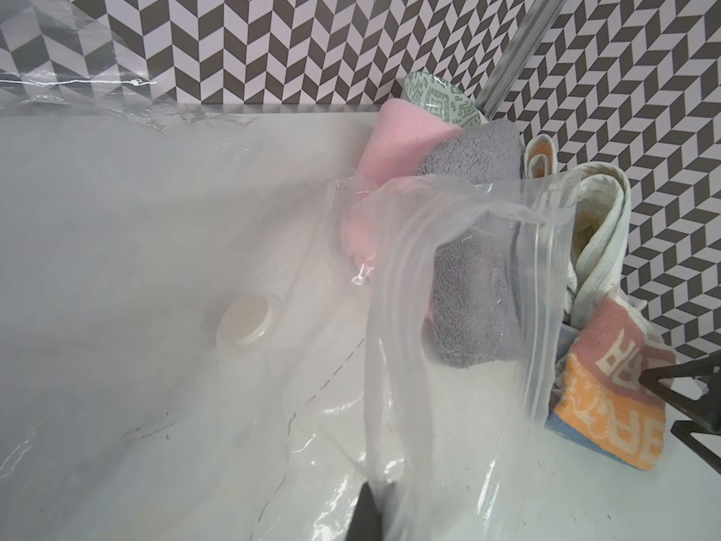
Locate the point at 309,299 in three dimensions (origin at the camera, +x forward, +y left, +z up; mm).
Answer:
(334, 47, -26)

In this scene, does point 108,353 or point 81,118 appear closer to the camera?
point 108,353

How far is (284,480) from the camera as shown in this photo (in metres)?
0.248

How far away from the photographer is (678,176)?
529mm

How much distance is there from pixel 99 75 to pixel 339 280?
29.7 cm

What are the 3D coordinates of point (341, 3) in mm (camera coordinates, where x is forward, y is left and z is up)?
(428, 22, 295)

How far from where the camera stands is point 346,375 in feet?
1.008

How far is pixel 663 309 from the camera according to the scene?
1.908 feet

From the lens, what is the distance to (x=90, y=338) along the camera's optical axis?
246 millimetres

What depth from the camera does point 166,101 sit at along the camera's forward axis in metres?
0.390

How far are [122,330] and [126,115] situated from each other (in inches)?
9.19

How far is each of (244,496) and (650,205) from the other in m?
0.659

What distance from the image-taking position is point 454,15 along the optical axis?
53.5cm

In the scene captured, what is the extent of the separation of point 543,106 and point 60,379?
0.762 metres

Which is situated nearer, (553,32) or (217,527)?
(217,527)

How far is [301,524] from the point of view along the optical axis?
238 mm

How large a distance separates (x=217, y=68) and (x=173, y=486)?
1.271ft

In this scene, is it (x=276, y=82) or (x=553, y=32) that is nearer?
(x=276, y=82)

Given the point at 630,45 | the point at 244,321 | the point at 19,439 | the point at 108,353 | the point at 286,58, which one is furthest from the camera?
the point at 630,45

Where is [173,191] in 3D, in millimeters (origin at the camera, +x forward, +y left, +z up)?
(340, 180, 71)

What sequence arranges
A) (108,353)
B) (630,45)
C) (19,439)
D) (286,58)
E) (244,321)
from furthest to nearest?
(630,45) → (286,58) → (244,321) → (108,353) → (19,439)

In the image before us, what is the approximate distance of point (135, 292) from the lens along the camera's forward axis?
274 millimetres

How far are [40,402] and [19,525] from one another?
2.48 inches
